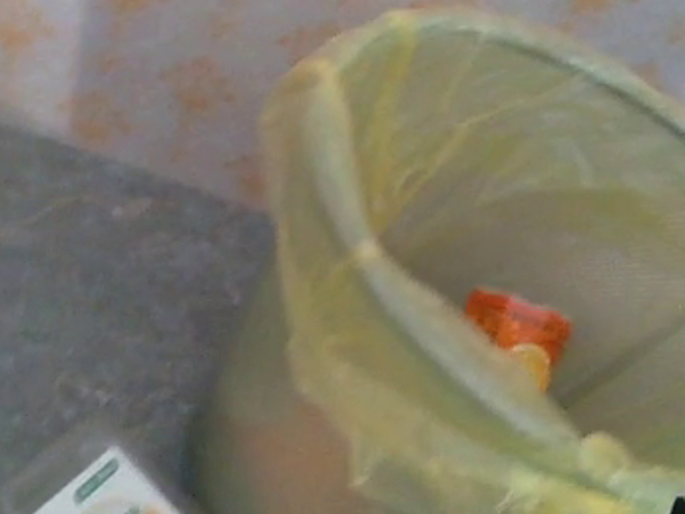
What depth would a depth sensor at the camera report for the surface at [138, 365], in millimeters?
The distance from the camera to the surface at [138, 365] is 526 mm.
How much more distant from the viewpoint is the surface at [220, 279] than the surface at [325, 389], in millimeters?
Measured from the camera, the surface at [220, 279] sits behind the surface at [325, 389] by 328 mm.
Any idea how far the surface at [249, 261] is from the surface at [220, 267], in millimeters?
The vector from the surface at [249, 261] to the surface at [220, 267] has a length of 28 mm.
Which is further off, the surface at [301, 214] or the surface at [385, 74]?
Given the surface at [301, 214] and the surface at [385, 74], the farther one from the lens is the surface at [385, 74].
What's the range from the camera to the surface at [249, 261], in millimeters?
The image puts the surface at [249, 261] at a depth of 628 mm.
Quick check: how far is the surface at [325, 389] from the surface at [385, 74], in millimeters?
Measured in 3D, the distance from the surface at [325, 389] to the surface at [385, 74] is 180 mm.
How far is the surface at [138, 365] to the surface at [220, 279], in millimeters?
The direct distance between the surface at [138, 365] and the surface at [220, 279] works out to 105 mm.
